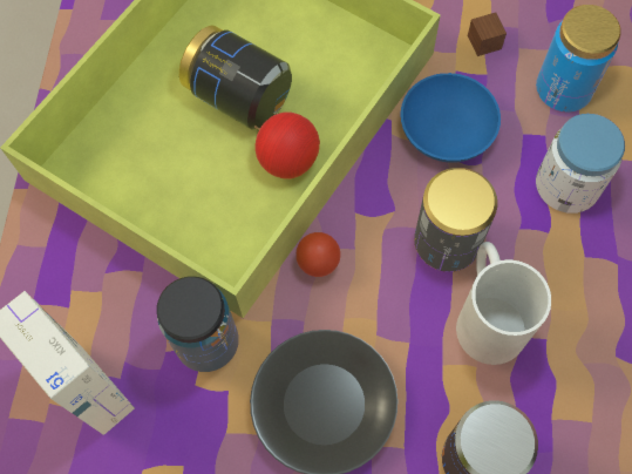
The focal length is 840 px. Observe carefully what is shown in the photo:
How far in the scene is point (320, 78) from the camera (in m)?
1.012

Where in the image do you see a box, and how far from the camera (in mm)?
[60,364], 707 mm

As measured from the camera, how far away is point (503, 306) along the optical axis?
35.26 inches

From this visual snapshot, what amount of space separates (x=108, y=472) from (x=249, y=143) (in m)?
0.388

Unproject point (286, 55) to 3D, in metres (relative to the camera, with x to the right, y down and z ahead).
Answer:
(-0.035, -0.218, 1.025)

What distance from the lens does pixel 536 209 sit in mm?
944

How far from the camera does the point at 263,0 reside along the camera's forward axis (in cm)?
105.8

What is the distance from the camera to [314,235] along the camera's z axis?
0.890 meters

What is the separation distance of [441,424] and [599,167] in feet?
1.007

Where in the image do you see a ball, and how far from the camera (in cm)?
(318, 254), 87.8 cm

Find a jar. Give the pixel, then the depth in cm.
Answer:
(578, 58), 89.8 cm

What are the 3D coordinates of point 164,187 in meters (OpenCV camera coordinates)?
(-0.170, -0.056, 0.959)

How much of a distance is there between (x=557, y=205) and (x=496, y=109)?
0.130m

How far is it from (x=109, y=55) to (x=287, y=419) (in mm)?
457

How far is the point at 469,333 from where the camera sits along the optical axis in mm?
835

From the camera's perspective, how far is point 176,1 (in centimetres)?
103.9

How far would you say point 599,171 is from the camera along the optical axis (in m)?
0.849
